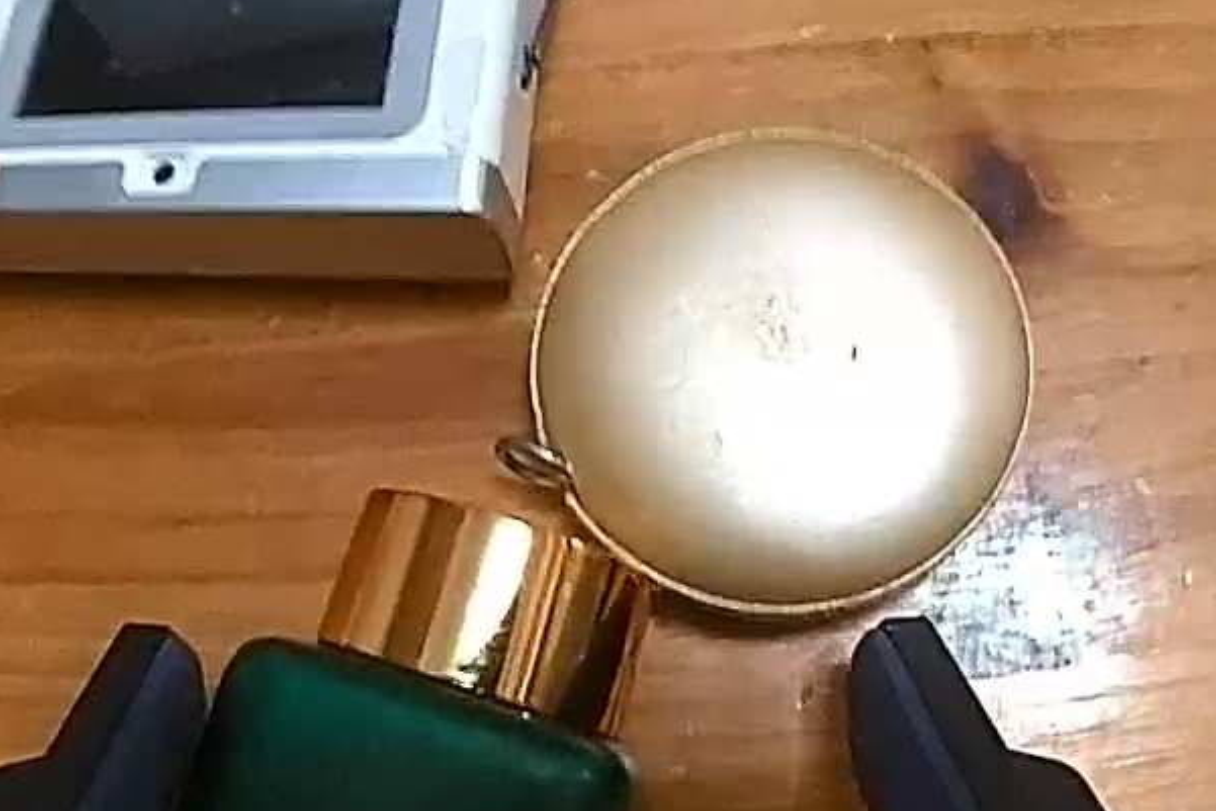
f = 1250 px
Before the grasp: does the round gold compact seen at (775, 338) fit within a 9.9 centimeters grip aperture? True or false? True
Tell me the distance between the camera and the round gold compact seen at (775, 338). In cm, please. 12.1 centimeters
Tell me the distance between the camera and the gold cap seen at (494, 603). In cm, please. 10.6 centimeters
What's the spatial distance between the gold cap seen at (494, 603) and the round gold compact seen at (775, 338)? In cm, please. 3.8 centimeters
